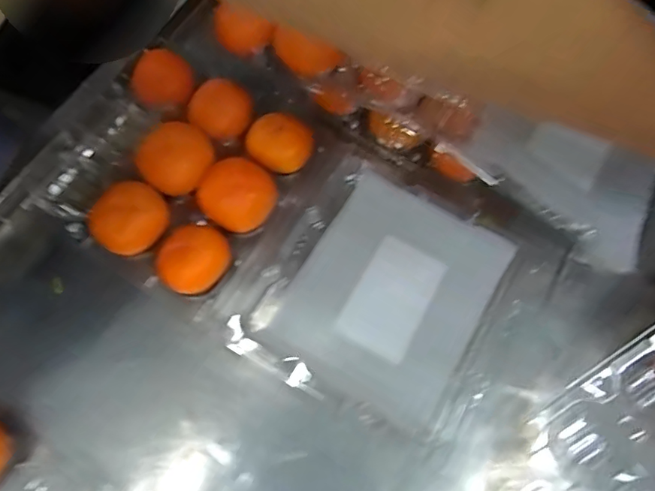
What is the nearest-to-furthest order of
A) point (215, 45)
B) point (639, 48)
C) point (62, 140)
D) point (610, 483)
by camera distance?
point (639, 48) < point (610, 483) < point (62, 140) < point (215, 45)

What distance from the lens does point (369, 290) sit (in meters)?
0.421

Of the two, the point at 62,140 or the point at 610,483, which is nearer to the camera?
the point at 610,483

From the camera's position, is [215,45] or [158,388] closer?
[158,388]

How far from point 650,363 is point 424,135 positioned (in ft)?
0.837

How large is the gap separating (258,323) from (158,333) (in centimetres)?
8.3

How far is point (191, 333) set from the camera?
0.402 m

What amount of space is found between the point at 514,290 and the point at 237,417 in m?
0.253

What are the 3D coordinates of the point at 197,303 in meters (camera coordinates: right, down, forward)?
(-0.107, 0.048, 0.405)

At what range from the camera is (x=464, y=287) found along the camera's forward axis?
0.420 metres

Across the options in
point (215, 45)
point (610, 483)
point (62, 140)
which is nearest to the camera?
point (610, 483)

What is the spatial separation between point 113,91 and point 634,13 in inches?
15.94

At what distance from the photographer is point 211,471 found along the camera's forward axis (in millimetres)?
368

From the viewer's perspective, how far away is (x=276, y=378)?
0.392m

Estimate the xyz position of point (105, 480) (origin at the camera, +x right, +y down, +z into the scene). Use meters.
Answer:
(-0.162, 0.172, 0.358)

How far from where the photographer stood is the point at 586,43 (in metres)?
0.240

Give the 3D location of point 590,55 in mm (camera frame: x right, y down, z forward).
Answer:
(132, -95, 245)

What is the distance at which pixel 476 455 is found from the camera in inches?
15.12

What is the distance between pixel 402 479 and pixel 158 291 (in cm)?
24.3

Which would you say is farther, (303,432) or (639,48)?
(303,432)

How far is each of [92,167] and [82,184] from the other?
0.062ft

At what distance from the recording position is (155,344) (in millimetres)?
399

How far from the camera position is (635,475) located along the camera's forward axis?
1.204 feet
